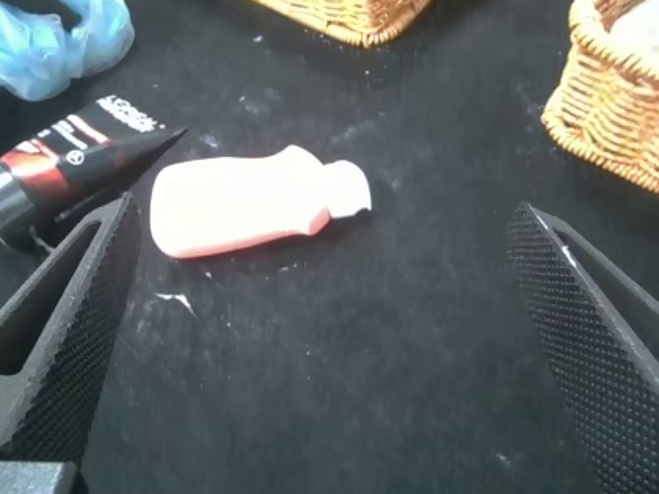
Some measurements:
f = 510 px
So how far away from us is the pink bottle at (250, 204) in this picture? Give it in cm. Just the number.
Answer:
26.1
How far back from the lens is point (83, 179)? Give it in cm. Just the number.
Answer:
29.7
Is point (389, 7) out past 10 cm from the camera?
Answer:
Yes
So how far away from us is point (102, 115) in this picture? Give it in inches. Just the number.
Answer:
12.9
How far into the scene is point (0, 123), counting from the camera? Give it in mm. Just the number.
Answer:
366
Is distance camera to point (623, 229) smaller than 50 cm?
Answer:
Yes
